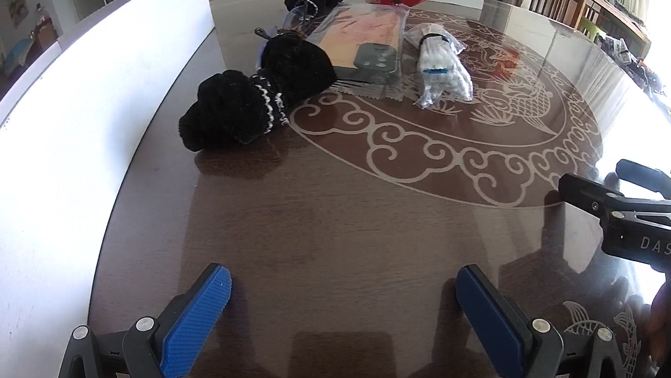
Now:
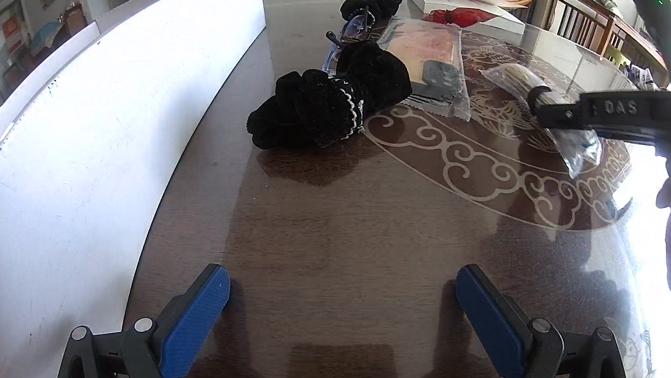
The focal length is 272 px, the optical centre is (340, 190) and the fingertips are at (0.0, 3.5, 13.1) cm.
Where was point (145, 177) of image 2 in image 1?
[97, 188]
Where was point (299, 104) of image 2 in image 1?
[216, 106]
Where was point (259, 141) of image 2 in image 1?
[188, 144]
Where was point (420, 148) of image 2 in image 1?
[344, 133]
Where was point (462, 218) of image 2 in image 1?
[385, 203]
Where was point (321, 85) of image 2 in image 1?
[234, 84]
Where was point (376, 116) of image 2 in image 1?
[304, 106]
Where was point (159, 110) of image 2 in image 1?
[104, 123]
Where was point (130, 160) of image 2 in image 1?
[82, 173]
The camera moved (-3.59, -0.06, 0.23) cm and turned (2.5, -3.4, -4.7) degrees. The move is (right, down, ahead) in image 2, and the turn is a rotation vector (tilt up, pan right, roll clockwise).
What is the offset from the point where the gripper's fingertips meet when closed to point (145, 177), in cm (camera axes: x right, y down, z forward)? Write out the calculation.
In image 1: (97, 188)
Lens distortion: too large to triangulate
Estimated depth ≈ 12.7 cm
Right of the camera ≈ -11.2 cm
Down from the camera ≈ -0.7 cm
From the fingertips = (right, down, depth) - fingertips = (-11.2, -0.7, 12.7) - (0.0, 3.5, 13.1) = (-11.2, -4.2, -0.4) cm
Between the fingers? no
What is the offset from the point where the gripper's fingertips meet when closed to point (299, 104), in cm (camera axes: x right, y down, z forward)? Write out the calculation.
In image 1: (216, 106)
Lens distortion: too large to triangulate
Estimated depth ≈ 14.2 cm
Right of the camera = (x - centre x) · depth / focal length = (299 - 340) · 14.2 / 272 = -2.1 cm
Down from the camera = (y - centre y) · depth / focal length = (104 - 190) · 14.2 / 272 = -4.5 cm
From the fingertips = (right, down, depth) - fingertips = (-2.1, -4.5, 14.2) - (0.0, 3.5, 13.1) = (-2.1, -8.0, 1.1) cm
Between the fingers? no
